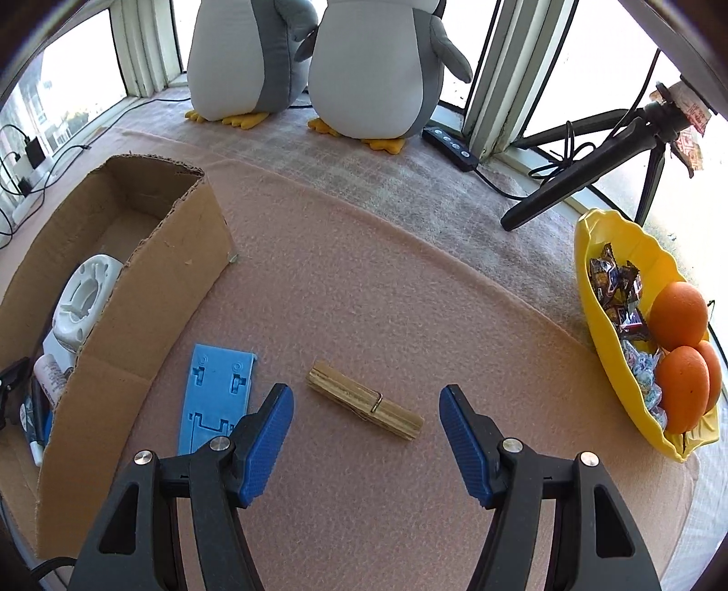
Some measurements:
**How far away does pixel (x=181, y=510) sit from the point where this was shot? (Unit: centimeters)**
10.1 centimeters.

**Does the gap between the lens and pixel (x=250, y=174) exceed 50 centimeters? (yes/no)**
No.

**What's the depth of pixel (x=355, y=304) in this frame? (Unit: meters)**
0.162 meters.

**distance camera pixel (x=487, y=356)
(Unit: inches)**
6.1 inches.

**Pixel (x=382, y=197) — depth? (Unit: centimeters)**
20.7 centimeters.

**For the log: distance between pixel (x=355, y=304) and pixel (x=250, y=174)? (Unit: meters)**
0.155 meters.

